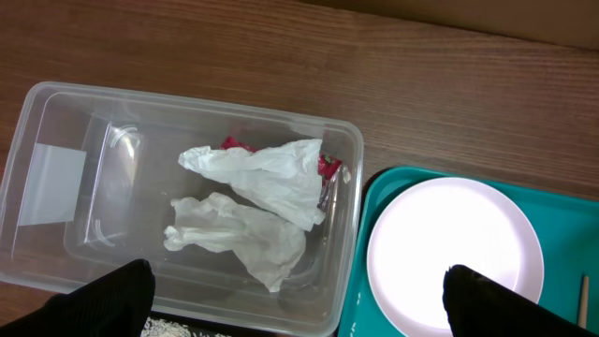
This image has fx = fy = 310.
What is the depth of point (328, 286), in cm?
34.7
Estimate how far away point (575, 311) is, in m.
0.34
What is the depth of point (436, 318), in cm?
33.8
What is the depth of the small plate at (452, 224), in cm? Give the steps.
Physical span ≈ 18.5 cm
Opposite edges: (370, 284), (530, 222)
Span in pixels = √((530 − 370)² + (284 − 222)²) = 172 px
Distance from the camera = focal length × physical span / span in pixels = 310 × 18.5 / 172 = 33.3 cm
